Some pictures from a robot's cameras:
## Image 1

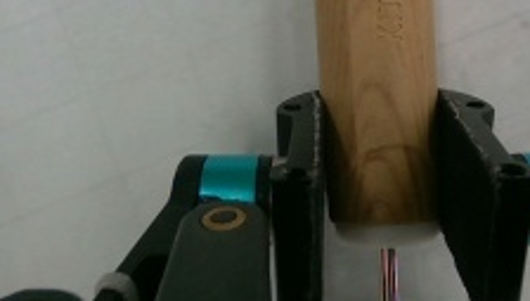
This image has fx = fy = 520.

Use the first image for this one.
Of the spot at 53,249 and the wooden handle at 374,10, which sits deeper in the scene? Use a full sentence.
Of the spot at 53,249 and the wooden handle at 374,10, the one sitting further away is the spot at 53,249.

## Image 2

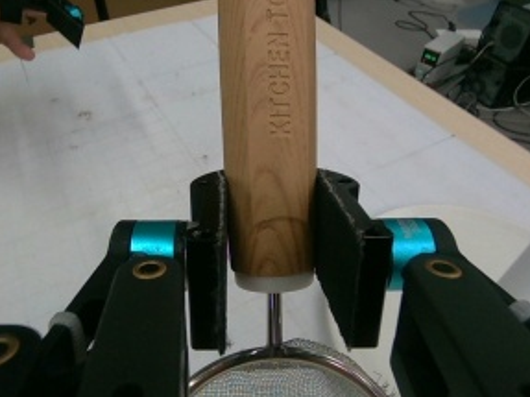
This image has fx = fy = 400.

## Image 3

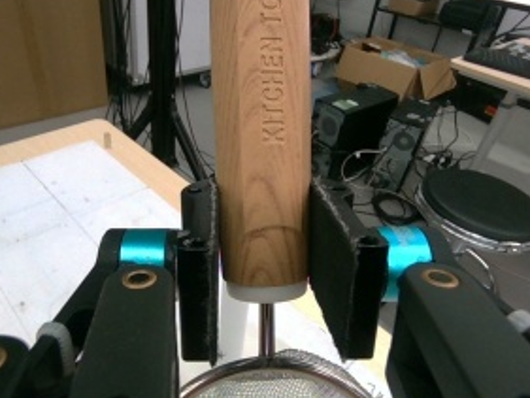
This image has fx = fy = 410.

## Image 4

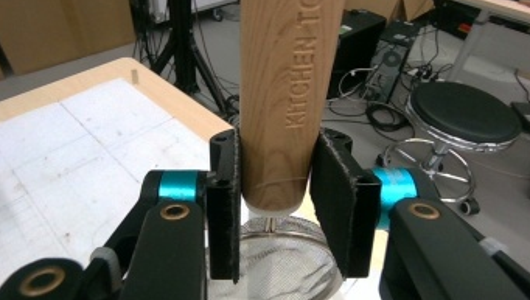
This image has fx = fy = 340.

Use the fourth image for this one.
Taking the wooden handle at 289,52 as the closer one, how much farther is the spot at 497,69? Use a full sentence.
From the camera, the spot at 497,69 is more distant than the wooden handle at 289,52 by 222.9 cm.

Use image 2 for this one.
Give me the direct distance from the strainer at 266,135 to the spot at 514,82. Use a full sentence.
The straight-line distance between the strainer at 266,135 and the spot at 514,82 is 177.5 cm.

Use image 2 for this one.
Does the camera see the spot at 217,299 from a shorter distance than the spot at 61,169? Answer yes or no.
yes

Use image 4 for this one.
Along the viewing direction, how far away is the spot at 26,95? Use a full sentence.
The spot at 26,95 lies at roughly 64.2 cm from the camera.

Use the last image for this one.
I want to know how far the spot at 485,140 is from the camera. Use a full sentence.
The spot at 485,140 is at a depth of 98.2 cm.

